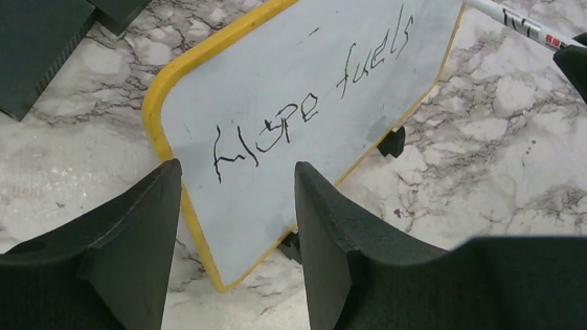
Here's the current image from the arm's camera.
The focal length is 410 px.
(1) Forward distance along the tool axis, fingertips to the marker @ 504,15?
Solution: About 13.3 cm.
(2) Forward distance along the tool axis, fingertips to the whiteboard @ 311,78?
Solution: About 7.7 cm.
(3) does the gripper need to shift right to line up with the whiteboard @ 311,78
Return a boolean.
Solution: True
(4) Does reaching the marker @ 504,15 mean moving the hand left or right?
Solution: Right.
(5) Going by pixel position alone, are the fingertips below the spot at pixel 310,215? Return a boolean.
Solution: False.
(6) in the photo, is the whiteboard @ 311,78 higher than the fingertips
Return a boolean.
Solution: True.
